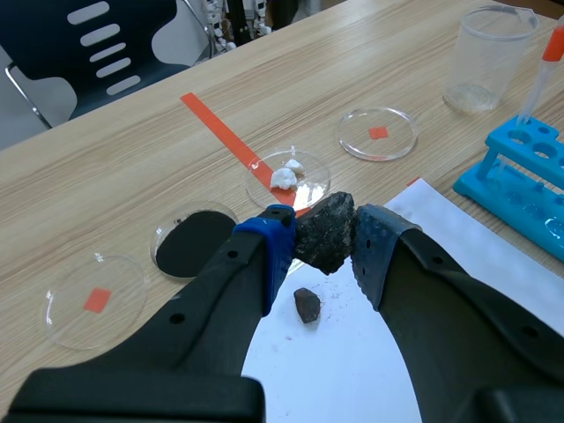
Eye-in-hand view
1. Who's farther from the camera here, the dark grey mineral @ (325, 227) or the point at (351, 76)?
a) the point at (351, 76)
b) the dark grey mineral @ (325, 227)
a
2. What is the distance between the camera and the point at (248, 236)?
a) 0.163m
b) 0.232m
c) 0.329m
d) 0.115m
d
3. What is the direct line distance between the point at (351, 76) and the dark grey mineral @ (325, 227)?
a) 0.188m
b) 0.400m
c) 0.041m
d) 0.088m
b
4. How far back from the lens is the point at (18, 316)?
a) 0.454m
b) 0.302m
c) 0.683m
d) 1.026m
b
